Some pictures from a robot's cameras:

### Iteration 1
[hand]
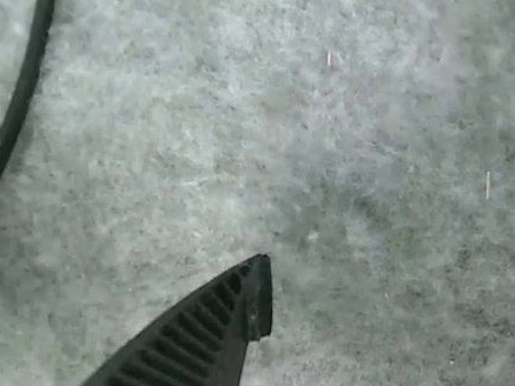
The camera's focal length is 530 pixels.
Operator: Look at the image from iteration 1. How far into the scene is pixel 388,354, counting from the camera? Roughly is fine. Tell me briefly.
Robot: Looks like 14 cm.

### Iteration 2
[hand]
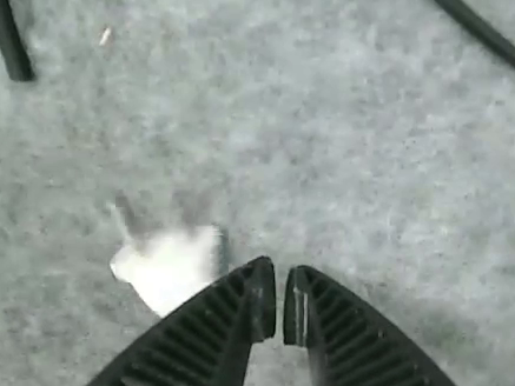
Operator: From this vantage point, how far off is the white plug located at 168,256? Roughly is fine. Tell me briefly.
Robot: Estimated at 14 cm.

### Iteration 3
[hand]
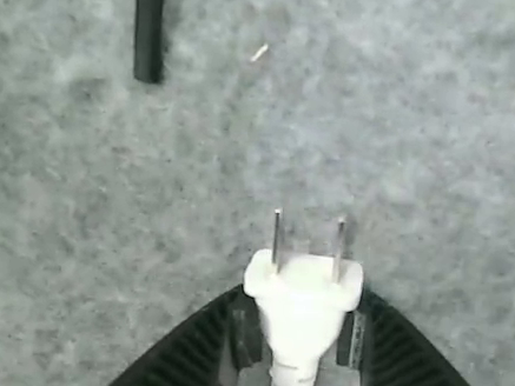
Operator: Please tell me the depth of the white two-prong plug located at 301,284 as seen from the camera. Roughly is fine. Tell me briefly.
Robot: 11 cm, roughly.
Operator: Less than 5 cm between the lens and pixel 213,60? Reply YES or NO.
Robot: NO
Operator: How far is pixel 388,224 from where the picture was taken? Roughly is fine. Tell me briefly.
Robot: Around 11 cm.

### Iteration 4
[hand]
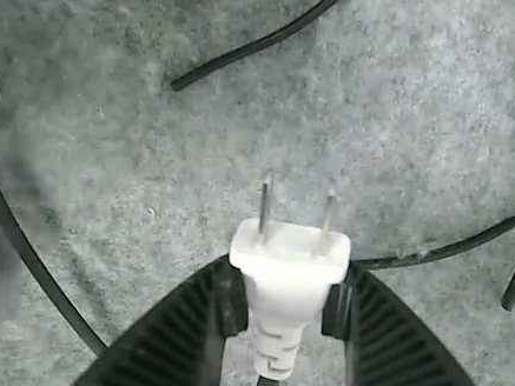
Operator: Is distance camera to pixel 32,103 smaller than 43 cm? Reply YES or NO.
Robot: YES
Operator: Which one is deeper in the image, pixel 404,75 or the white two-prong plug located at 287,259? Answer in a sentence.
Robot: I think pixel 404,75.
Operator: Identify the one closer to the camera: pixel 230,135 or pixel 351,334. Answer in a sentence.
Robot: It's pixel 351,334.
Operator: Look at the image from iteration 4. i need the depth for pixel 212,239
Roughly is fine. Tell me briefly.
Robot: Around 20 cm.
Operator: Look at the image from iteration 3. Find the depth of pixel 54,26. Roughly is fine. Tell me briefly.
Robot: About 11 cm.
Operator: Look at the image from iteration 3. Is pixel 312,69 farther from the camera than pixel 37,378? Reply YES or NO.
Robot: NO
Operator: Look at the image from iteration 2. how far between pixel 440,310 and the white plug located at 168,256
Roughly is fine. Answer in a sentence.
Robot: That's roughly 7 cm.
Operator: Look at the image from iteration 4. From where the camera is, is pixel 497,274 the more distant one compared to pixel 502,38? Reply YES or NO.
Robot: YES
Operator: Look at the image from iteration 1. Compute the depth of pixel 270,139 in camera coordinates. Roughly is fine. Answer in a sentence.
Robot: Its depth is about 13 cm.
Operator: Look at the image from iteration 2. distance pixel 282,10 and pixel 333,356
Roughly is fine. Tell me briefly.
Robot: Close to 7 cm.
